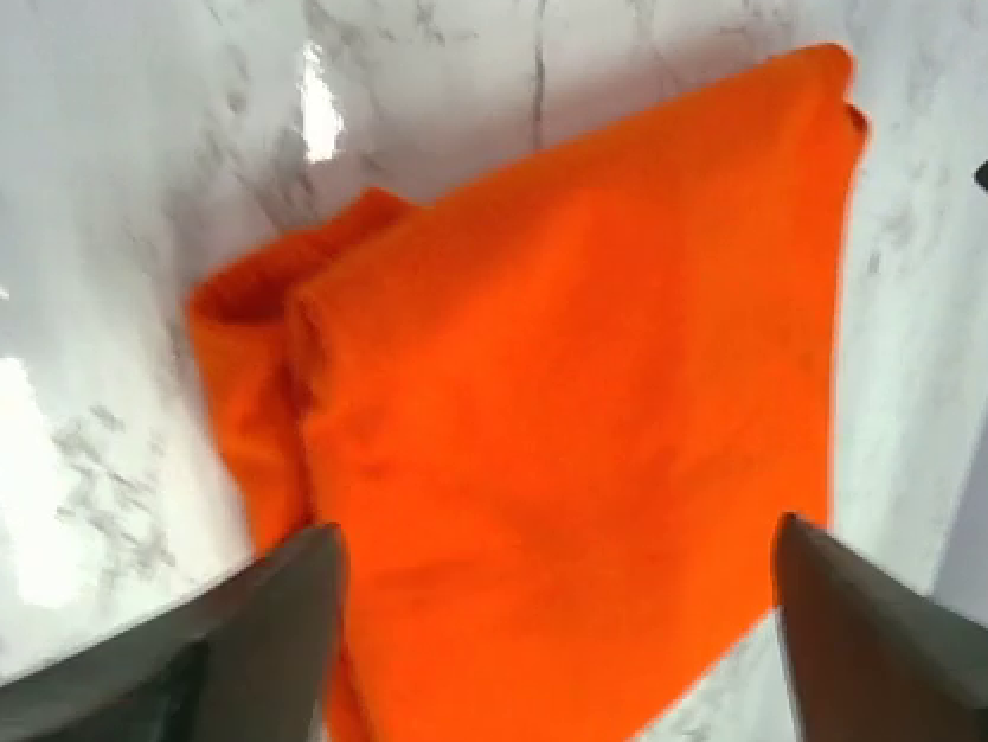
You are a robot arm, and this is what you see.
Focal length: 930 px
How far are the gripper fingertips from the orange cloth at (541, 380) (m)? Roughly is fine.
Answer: 0.08
